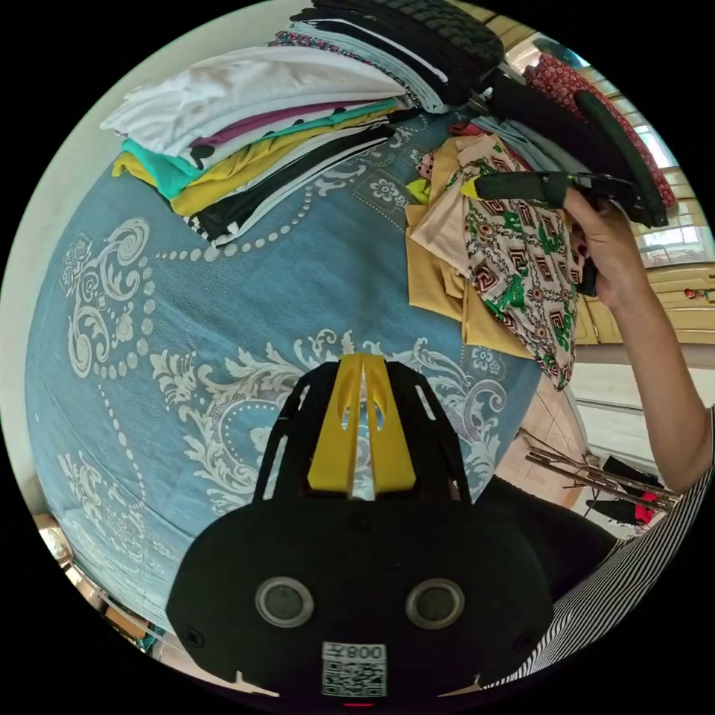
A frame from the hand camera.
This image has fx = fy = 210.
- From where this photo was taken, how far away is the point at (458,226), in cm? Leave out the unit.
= 24.4
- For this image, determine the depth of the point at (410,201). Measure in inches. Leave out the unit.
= 10.2
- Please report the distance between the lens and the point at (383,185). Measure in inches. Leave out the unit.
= 9.8
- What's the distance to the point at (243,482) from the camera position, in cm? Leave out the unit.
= 22.5
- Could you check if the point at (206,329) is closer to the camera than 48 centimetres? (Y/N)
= Y.
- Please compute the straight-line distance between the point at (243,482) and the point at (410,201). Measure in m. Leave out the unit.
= 0.467
